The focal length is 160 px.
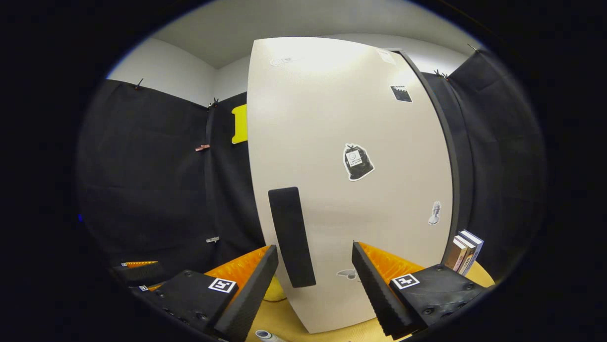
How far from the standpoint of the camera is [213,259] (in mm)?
697

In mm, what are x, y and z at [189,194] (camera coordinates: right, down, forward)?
(-661, 150, 740)

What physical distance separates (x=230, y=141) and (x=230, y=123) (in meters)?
0.132

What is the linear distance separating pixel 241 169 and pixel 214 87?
771 mm

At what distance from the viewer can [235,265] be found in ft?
0.308

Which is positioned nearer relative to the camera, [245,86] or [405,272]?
[405,272]

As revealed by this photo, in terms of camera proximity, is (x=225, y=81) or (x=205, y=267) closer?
(x=205, y=267)

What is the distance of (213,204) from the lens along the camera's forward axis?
2.437ft

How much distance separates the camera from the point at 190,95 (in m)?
0.848

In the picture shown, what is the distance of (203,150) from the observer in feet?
2.586

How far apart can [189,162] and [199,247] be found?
0.582m

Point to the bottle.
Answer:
[274,339]

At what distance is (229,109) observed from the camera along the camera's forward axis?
2.728 feet

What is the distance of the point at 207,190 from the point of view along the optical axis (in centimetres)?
75.3

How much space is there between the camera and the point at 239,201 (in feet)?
2.443

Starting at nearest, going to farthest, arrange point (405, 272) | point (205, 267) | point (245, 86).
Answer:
point (405, 272), point (205, 267), point (245, 86)

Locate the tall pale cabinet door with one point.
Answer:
[348,180]

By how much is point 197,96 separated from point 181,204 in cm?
86.2

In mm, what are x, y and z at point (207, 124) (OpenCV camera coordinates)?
(-591, -326, 816)
